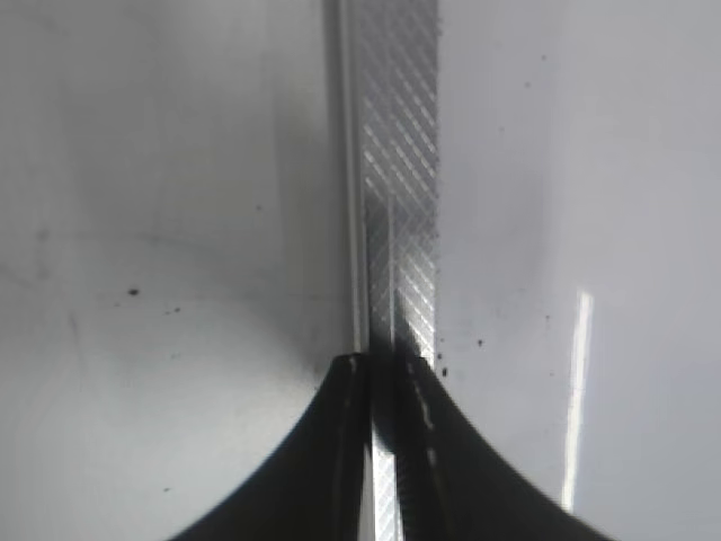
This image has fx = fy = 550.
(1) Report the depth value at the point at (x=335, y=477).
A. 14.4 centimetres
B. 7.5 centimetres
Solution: B
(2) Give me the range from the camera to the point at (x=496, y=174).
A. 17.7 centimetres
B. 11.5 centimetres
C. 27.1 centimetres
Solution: B
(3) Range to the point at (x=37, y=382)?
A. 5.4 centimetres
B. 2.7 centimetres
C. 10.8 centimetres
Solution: C
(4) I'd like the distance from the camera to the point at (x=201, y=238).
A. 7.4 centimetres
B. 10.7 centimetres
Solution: B
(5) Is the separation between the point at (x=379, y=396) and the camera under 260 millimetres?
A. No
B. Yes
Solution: B
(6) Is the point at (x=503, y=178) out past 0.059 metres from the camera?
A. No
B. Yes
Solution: B
